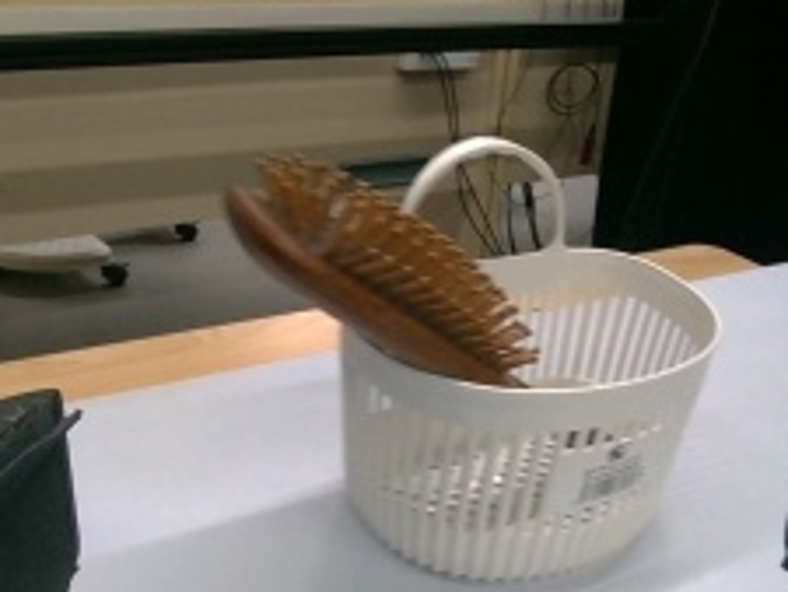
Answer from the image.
Viewed from the camera, which direction does the brown wooden hairbrush move if it trades places with the handle: right or left? Answer: Right.
To close the gap between the brown wooden hairbrush and the handle by moving only the brown wooden hairbrush, which way should the arm slide it in the image, left or right? Answer: Right.
